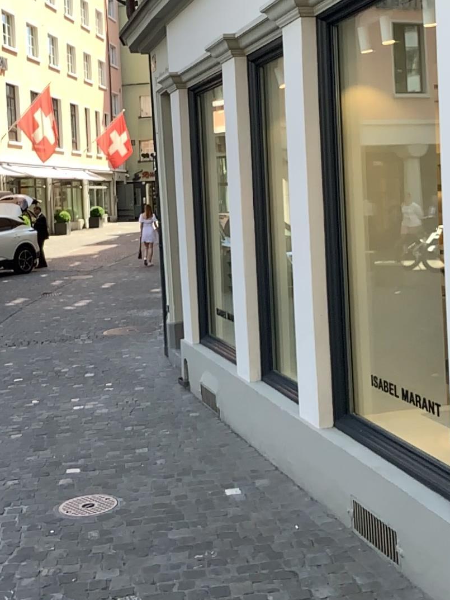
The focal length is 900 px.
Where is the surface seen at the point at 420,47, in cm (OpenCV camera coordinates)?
(103, -133, 466)

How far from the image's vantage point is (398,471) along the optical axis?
3.97m

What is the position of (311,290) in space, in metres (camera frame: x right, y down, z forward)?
(0.46, -0.05, 4.87)

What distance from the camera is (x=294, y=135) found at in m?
4.81

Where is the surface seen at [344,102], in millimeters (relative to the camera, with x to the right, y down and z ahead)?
(641, -1058, 4736)

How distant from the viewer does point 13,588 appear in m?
4.00

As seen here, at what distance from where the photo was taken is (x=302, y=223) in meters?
4.87

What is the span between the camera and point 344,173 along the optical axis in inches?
188

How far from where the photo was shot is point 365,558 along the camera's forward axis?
4082 mm

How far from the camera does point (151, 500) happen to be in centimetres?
502

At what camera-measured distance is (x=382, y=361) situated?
495 centimetres

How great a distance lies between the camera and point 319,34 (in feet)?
15.2
